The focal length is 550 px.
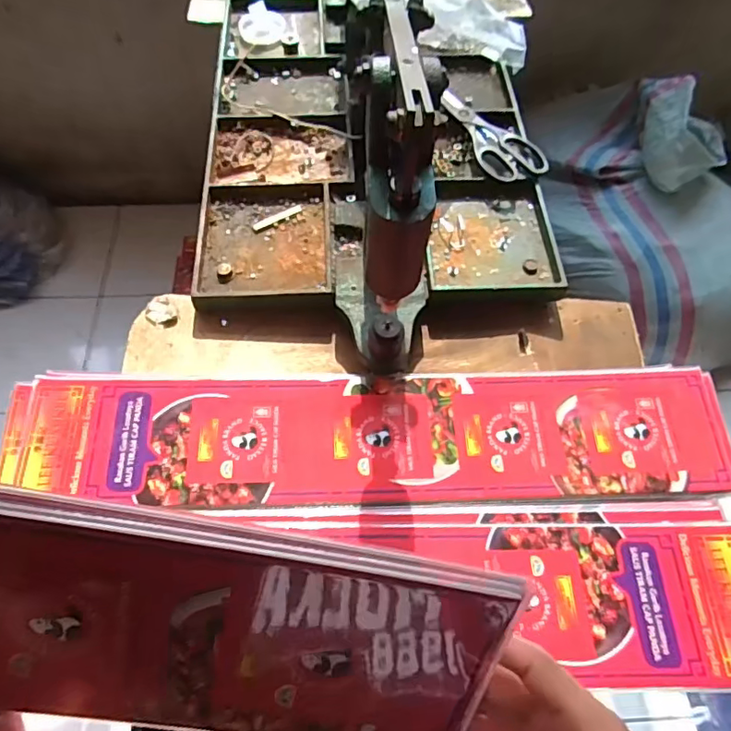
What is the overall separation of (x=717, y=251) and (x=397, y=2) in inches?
40.24

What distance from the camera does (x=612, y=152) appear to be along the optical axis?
123.6cm

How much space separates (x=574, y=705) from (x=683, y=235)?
111.0cm

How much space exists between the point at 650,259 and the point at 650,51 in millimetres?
563

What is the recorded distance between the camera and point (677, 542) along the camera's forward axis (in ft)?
1.402

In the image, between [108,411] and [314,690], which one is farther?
[108,411]

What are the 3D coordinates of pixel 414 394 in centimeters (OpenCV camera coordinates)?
(4.3, 2.5, 47.8)

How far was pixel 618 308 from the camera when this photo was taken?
562 millimetres

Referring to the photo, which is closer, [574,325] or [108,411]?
[108,411]

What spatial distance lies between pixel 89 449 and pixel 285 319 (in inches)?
8.09

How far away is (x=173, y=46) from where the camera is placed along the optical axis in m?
1.233

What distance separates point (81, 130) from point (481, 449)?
1607 mm

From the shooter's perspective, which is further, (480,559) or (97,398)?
(97,398)

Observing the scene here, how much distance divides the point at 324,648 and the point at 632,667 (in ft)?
0.899

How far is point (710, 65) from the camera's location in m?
1.393

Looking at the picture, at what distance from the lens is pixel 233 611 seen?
0.216 meters

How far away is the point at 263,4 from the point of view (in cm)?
72.5

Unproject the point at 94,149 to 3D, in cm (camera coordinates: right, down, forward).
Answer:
(-80.8, -64.6, 160.7)

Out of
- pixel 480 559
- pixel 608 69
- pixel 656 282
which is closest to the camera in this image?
pixel 480 559

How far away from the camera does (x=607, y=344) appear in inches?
21.27

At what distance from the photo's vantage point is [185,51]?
1.238 m

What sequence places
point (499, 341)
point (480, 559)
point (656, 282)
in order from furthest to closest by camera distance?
point (656, 282) → point (499, 341) → point (480, 559)

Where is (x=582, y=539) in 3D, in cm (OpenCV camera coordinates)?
(16.6, 13.3, 42.3)
